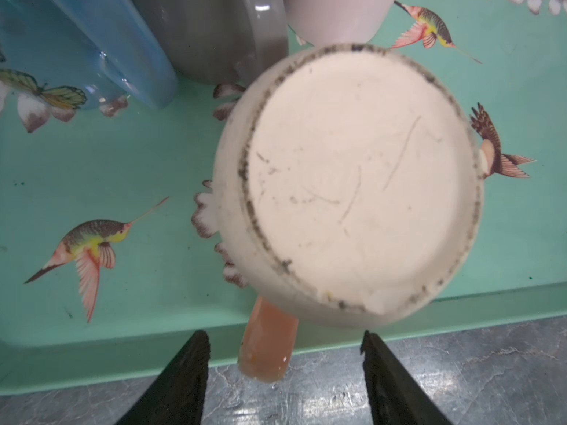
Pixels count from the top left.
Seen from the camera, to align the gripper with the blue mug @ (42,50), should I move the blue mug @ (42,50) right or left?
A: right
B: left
A
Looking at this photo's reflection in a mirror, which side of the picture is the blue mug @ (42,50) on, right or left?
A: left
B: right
B
